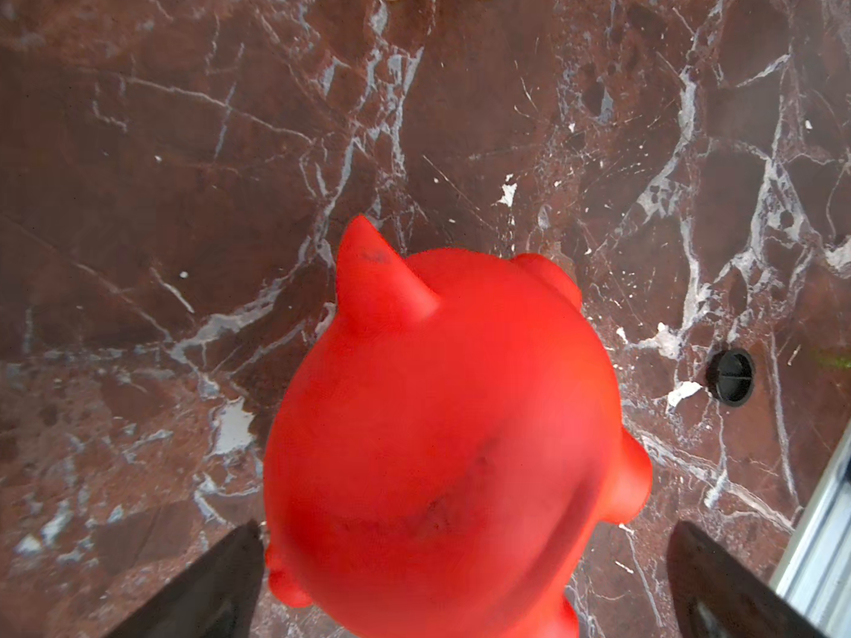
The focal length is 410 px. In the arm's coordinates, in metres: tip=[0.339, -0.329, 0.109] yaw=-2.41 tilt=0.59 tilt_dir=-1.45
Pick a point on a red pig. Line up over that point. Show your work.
Red pig: at (451, 424)
Going straight down, the gripper lands at: (462, 544)
Gap right in the image ≈ -0.002 m
Gap up in the image ≈ 0.026 m
Image right, in the arm's axes = (cos(yaw), sin(yaw)) = (cos(-2.41), sin(-2.41)) = (-0.744, -0.668)
Image up, in the arm's axes = (-sin(yaw), cos(yaw)) = (0.668, -0.744)
Move = gap right * image right + gap up * image up = -0.002 * (-0.744, -0.668) + 0.026 * (0.668, -0.744) = (0.019, -0.018) m
Target = tip + move = (0.339, -0.329) + (0.019, -0.018) = (0.358, -0.347) m
Length of the move = sqrt(0.019^2 + (-0.018)^2) = 0.026 m
Lined up already (within 0.02 m)? 0.026 >= 0.02, so no
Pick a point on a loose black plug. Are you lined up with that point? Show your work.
Loose black plug: at (731, 375)
Going straight down, the gripper lands at: (462, 544)
Gap right in the image ≈ 0.218 m
Gap up in the image ≈ 0.014 m
Image right, in the arm's axes = (cos(yaw), sin(yaw)) = (cos(-2.41), sin(-2.41)) = (-0.744, -0.668)
Image up, in the arm's axes = (-sin(yaw), cos(yaw)) = (0.668, -0.744)
Move = gap right * image right + gap up * image up = 0.218 * (-0.744, -0.668) + 0.014 * (0.668, -0.744) = (-0.153, -0.156) m
Target = tip + move = (0.339, -0.329) + (-0.153, -0.156) = (0.186, -0.485) m
Length of the move = sqrt((-0.153)^2 + (-0.156)^2) = 0.219 m
Lined up (within 0.02 m)? 0.219 >= 0.02, so no
